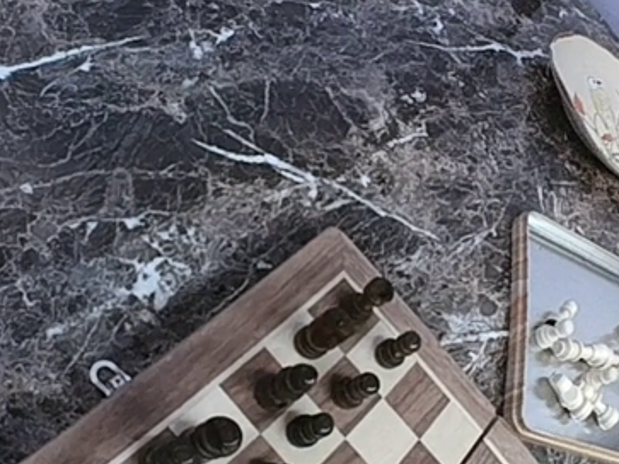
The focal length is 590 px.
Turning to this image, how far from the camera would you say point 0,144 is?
290mm

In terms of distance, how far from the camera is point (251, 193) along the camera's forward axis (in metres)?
0.343

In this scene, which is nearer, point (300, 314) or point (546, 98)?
point (300, 314)

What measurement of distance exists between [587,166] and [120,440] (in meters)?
0.467

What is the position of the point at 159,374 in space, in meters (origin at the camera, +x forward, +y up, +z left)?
(0.250, -0.064, 0.066)

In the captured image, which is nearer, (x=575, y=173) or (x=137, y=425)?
(x=137, y=425)

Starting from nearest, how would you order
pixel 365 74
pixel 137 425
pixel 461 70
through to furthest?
pixel 137 425
pixel 365 74
pixel 461 70

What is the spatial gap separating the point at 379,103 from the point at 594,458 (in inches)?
11.74

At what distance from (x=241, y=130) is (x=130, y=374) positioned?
16.8 cm

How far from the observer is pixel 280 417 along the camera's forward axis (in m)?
0.264

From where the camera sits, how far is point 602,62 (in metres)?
0.589

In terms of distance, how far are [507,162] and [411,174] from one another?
0.346ft

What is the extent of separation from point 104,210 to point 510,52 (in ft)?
1.406

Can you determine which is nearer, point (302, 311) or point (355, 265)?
point (302, 311)

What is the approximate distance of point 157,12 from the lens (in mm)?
379

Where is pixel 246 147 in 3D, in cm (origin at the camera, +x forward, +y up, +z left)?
(35.7, 5.2, 3.9)

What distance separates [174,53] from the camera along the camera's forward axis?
36.8 cm

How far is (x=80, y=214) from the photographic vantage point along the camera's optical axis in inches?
11.56

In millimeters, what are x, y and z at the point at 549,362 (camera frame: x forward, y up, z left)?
(383, -91, -170)

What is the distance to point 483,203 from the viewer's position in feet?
1.386

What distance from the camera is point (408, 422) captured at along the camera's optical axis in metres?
0.289

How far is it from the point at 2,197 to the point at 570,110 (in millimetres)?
495

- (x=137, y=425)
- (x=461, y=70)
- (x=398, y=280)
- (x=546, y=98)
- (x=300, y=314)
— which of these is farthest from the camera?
(x=546, y=98)
